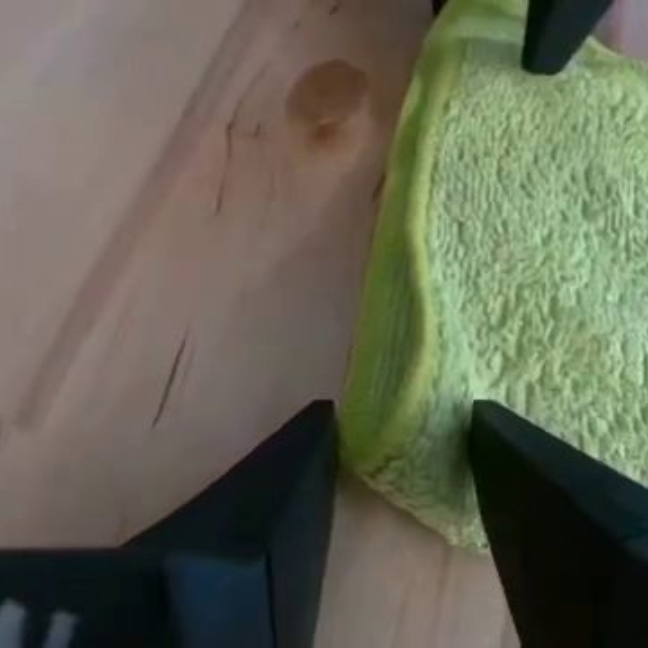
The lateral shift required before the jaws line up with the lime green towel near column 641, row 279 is 58 millimeters to the right.
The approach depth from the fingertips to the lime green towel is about 37 millimeters.
